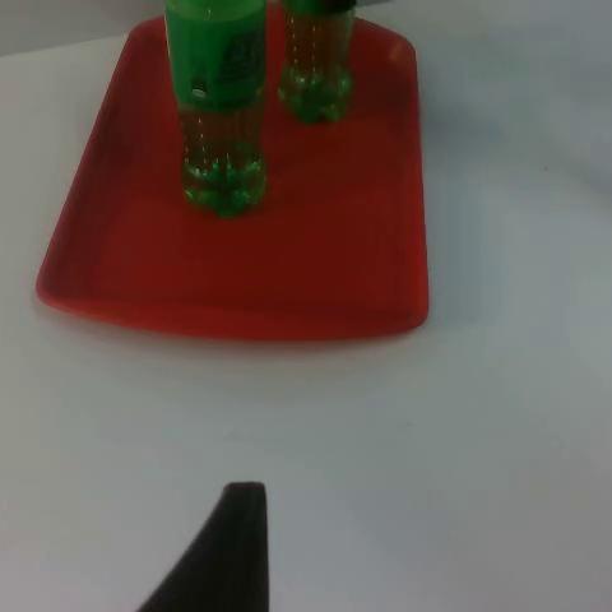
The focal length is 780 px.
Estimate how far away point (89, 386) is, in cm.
47.2
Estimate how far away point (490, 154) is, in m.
0.629
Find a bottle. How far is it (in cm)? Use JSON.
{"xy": [214, 35], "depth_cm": 45.1}
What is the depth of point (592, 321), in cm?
51.8
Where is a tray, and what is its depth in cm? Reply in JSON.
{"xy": [325, 264], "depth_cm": 54.0}
